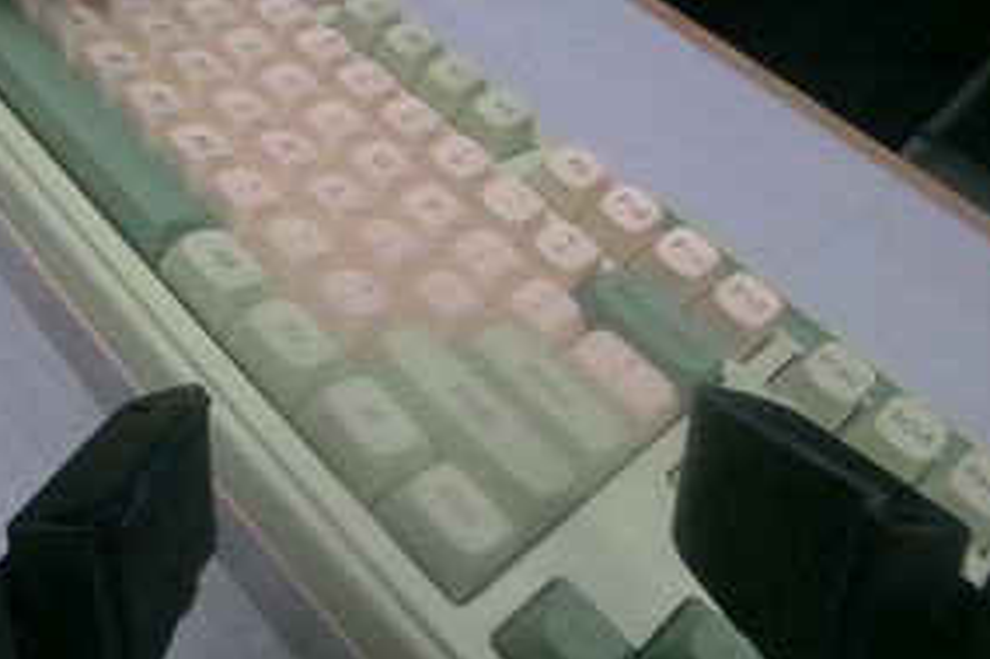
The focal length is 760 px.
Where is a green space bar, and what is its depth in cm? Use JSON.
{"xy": [127, 179], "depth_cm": 16.4}
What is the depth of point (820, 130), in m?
0.377
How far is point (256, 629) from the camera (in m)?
0.140
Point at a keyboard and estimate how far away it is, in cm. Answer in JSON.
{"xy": [322, 235], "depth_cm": 16.9}
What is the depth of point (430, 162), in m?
0.195
